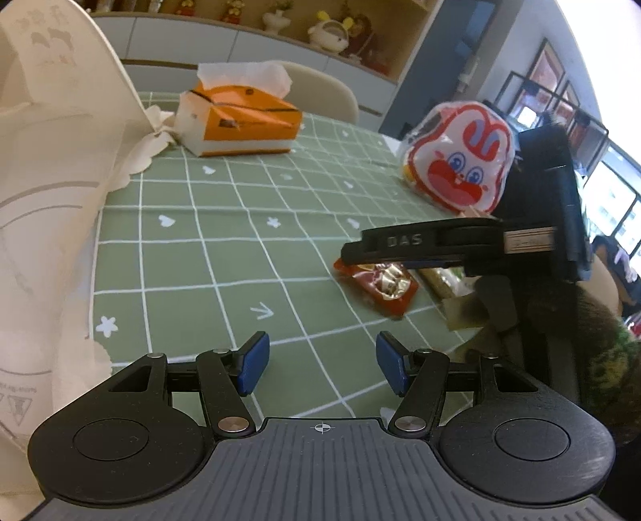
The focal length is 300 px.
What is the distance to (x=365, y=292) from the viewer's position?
24.8 cm

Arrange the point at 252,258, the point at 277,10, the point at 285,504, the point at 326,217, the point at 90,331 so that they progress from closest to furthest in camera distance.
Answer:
the point at 285,504 < the point at 90,331 < the point at 252,258 < the point at 326,217 < the point at 277,10

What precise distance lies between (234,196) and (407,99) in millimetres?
2916

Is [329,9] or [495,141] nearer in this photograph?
[495,141]

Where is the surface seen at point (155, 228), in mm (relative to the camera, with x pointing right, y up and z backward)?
(-131, 29, -210)

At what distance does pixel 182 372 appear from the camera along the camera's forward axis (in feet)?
0.28

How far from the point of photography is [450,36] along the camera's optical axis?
2.02 meters

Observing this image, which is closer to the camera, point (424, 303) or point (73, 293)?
point (73, 293)

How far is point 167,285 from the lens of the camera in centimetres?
17.8

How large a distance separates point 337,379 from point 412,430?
0.418ft

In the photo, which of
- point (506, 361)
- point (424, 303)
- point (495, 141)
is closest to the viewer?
point (506, 361)

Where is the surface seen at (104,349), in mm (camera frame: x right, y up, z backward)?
(-117, -46, -127)

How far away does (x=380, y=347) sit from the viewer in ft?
0.44

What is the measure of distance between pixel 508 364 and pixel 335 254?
206 millimetres

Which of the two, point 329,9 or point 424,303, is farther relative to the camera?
point 329,9

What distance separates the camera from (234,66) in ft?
0.96

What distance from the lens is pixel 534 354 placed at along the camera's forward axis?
13.7 cm

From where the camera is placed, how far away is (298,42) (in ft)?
3.26

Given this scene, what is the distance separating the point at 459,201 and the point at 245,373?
20.38 inches

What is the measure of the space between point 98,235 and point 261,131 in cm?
24.8

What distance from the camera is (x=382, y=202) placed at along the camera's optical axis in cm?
42.0

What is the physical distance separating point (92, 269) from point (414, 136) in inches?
20.20

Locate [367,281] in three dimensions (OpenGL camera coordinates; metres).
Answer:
(0.039, -0.013, -0.247)
